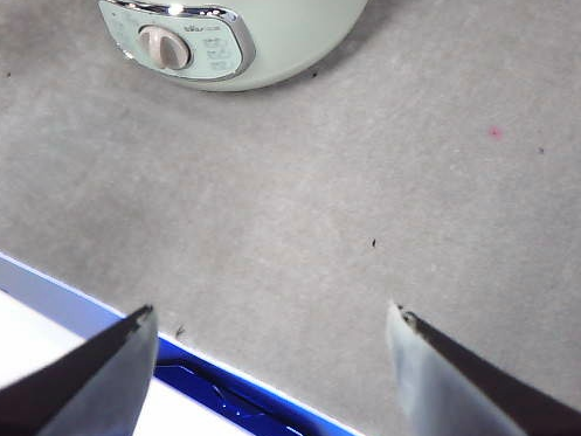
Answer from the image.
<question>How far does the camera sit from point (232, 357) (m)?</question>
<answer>0.38m.</answer>
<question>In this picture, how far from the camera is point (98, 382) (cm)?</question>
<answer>9cm.</answer>
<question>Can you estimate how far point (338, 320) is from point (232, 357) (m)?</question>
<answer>0.08m.</answer>
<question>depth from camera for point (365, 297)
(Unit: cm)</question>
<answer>39cm.</answer>
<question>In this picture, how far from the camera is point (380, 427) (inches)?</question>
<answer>14in.</answer>
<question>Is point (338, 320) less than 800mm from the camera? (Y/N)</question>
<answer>Y.</answer>
